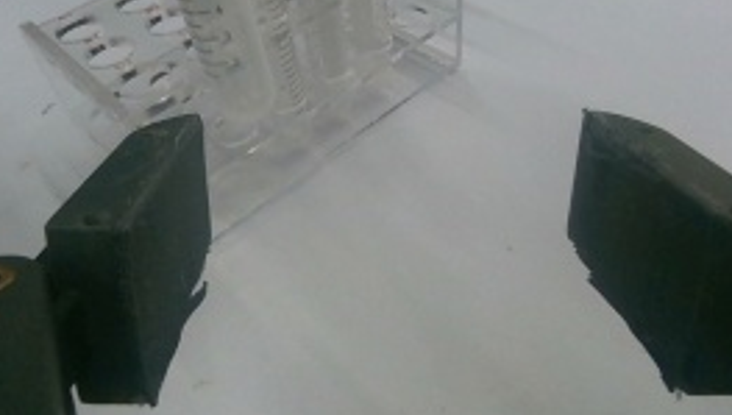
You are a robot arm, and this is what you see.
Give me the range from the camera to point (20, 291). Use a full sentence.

Point (20, 291) sits 6.6 centimetres from the camera.

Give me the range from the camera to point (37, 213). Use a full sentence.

Point (37, 213) sits 24.9 centimetres from the camera.

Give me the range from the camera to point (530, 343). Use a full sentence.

Point (530, 343) sits 19.1 centimetres from the camera.

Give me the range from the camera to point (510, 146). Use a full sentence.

Point (510, 146) sits 24.8 centimetres from the camera.

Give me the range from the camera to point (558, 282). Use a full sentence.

Point (558, 282) sits 20.5 centimetres from the camera.

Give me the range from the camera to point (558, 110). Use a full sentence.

Point (558, 110) sits 26.0 centimetres from the camera.

